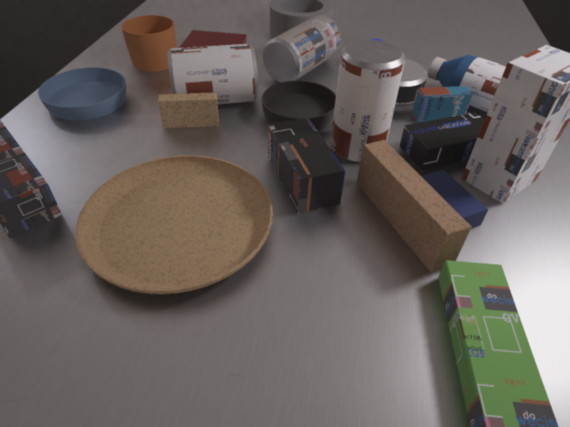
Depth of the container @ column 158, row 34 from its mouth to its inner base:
5.4 cm
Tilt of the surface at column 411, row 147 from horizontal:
90°
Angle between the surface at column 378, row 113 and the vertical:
0°
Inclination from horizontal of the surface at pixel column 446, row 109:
90°
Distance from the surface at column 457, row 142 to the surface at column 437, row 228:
16.8 cm
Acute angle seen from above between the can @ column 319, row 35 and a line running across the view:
55°
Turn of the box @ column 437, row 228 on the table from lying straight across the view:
67°
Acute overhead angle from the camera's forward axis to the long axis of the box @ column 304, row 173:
20°
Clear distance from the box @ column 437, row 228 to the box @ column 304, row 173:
3.2 cm
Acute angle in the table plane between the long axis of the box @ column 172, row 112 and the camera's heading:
82°
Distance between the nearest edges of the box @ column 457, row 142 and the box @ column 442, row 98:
3.0 cm
